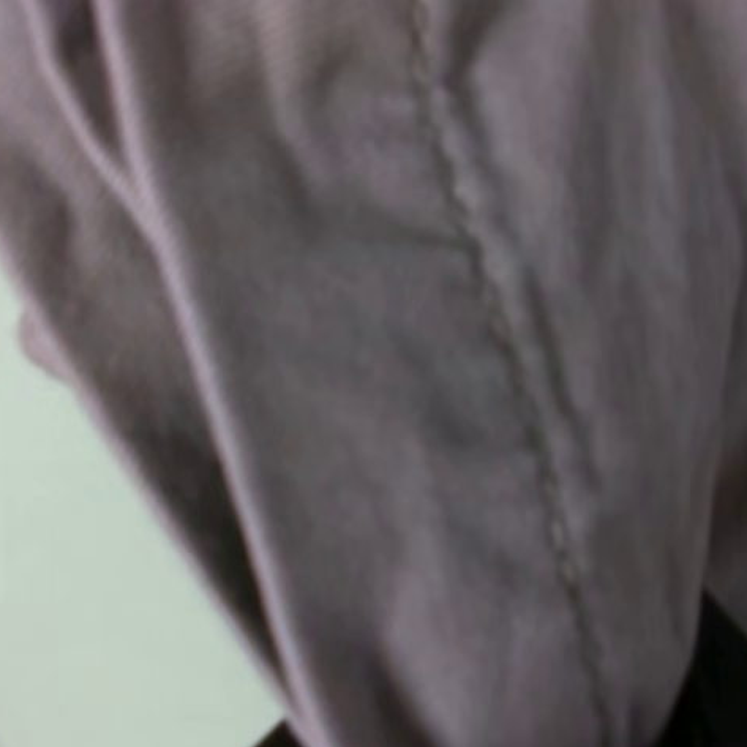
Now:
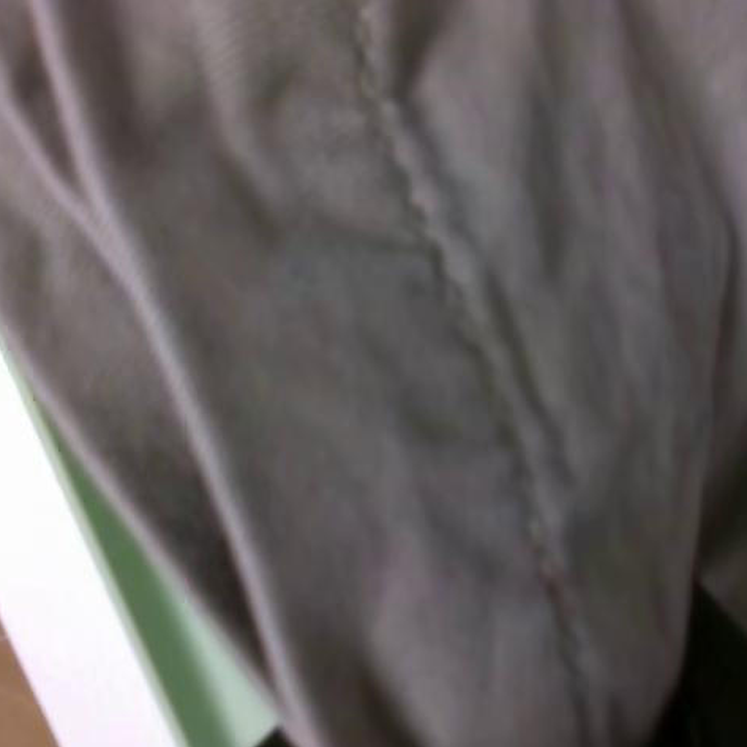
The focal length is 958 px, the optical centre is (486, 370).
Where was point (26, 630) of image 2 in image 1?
out of view
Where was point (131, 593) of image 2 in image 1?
out of view
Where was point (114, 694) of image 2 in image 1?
out of view
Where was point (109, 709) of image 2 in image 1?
out of view
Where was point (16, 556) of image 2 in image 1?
out of view
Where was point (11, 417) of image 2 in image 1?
out of view
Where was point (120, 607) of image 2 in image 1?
out of view
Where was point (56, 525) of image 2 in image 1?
out of view
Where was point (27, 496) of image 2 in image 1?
out of view
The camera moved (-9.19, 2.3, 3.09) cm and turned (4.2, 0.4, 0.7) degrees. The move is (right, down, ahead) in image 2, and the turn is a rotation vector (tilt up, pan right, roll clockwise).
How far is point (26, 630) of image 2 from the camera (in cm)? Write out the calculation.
Same point in image 1: out of view, so can't triangulate
Estimated depth ≈ 23.6 cm
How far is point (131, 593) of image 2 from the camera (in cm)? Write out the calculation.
Same point in image 1: out of view, so can't triangulate
Estimated depth ≈ 22.8 cm
